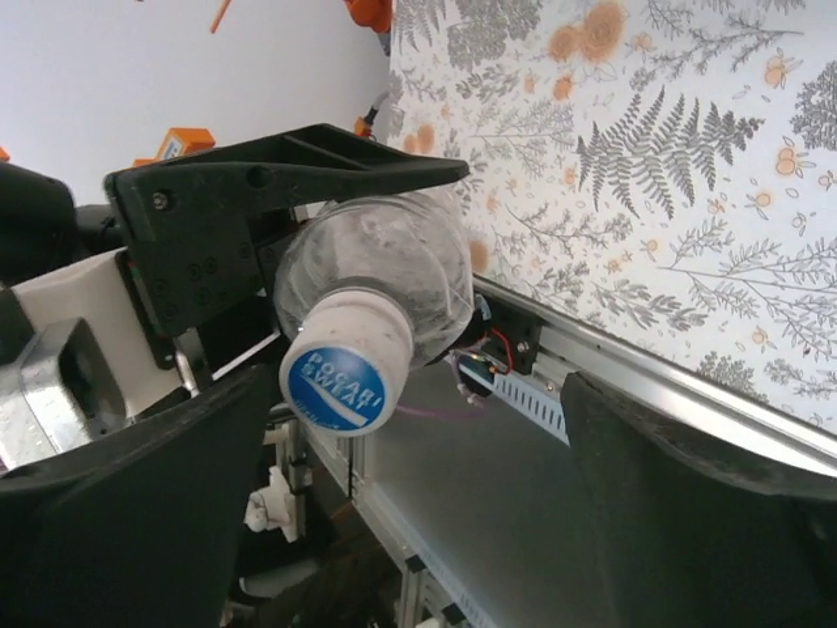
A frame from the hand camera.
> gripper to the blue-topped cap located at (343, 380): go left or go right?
left
